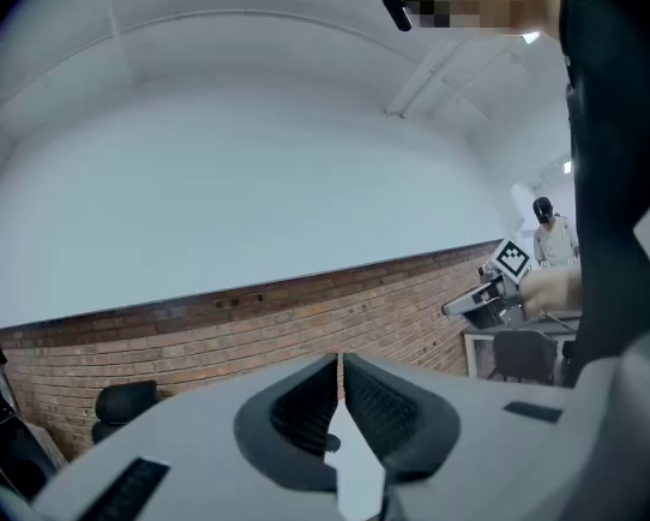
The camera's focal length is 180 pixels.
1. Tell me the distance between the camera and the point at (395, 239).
100.9cm
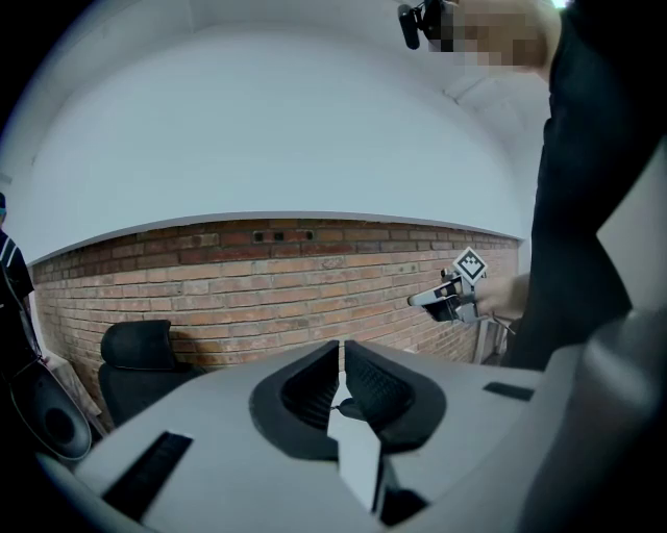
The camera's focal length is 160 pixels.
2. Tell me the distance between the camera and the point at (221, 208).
39.2cm
